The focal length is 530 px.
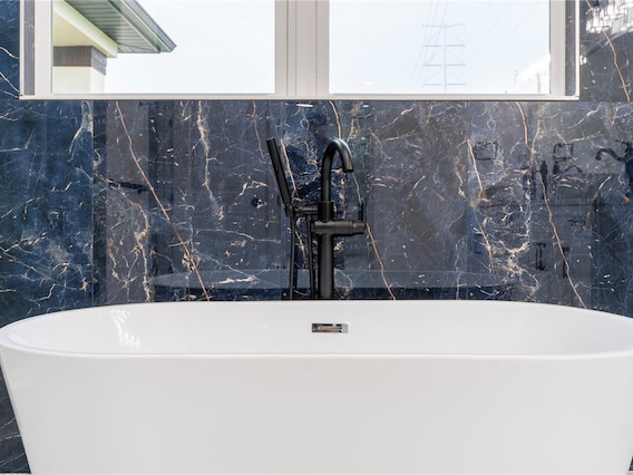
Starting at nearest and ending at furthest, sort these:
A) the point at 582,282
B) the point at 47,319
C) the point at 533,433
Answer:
the point at 533,433 < the point at 47,319 < the point at 582,282

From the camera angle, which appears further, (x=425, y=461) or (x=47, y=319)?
(x=47, y=319)

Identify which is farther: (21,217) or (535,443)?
(21,217)

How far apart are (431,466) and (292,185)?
1073mm

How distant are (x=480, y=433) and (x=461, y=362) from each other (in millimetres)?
152

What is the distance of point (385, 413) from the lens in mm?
1008

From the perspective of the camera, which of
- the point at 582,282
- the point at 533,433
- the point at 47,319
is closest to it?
the point at 533,433

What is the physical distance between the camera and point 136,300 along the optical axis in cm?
185

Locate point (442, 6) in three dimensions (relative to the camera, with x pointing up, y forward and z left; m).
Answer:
(0.86, 1.96, -0.47)

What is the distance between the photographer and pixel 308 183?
1844 mm

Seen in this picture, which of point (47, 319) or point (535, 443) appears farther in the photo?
point (47, 319)

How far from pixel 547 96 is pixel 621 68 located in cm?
26

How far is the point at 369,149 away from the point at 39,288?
4.02 feet

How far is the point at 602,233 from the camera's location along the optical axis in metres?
1.81

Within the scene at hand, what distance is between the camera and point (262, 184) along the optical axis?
6.04 feet

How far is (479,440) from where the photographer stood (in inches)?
40.0

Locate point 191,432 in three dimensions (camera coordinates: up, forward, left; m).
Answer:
(-0.37, 1.02, 0.24)

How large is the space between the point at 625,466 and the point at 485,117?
1.15 meters

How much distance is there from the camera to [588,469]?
103cm

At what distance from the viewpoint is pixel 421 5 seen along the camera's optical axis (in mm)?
1961

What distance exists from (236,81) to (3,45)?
31.6 inches

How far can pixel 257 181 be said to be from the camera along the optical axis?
1841 mm

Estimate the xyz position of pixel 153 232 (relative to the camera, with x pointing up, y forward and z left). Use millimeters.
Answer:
(17, 1842, 560)
